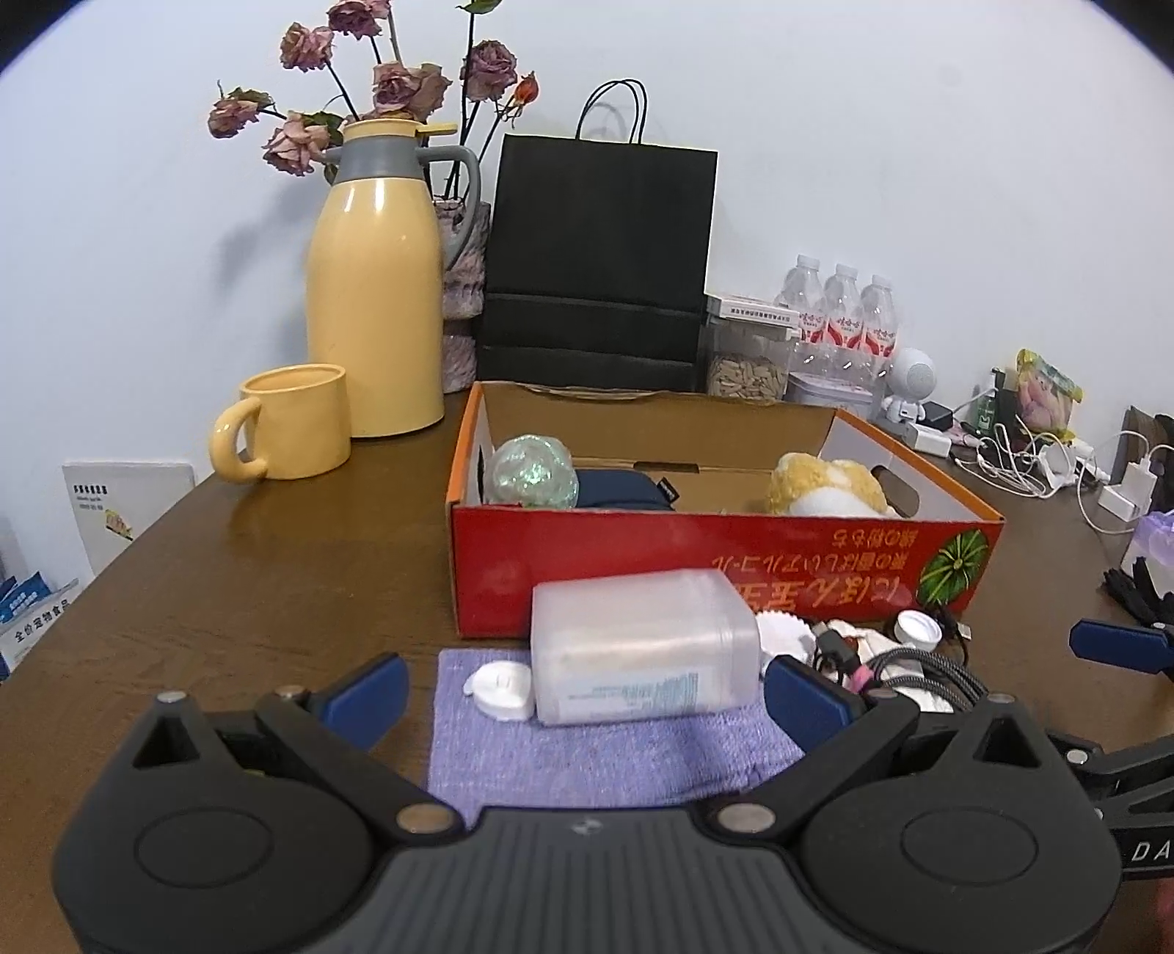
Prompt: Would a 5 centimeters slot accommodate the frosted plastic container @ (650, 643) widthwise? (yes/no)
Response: no

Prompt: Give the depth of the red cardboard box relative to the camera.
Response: approximately 46.9 centimeters

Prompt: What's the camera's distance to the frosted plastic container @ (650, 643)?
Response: approximately 18.6 centimeters

